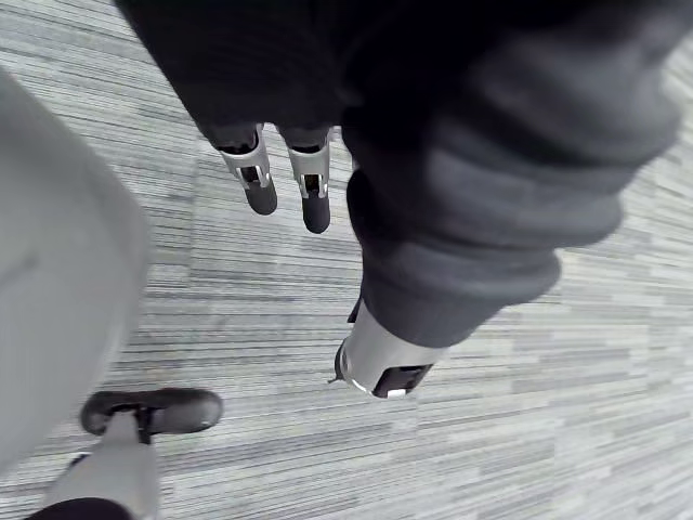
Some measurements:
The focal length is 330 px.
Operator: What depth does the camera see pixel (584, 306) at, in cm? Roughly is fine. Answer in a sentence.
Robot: In camera coordinates, pixel (584, 306) has a depth of 97 cm.
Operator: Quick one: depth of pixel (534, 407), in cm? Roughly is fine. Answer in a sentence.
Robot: The camera depth at pixel (534, 407) is 90 cm.
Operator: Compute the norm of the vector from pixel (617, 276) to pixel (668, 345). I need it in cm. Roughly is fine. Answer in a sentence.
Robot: A string stretched from pixel (617, 276) to pixel (668, 345) would measure 49 cm.
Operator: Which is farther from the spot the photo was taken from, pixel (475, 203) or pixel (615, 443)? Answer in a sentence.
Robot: In terms of distance to the camera, between pixel (475, 203) and pixel (615, 443) the larger belongs to pixel (615, 443).
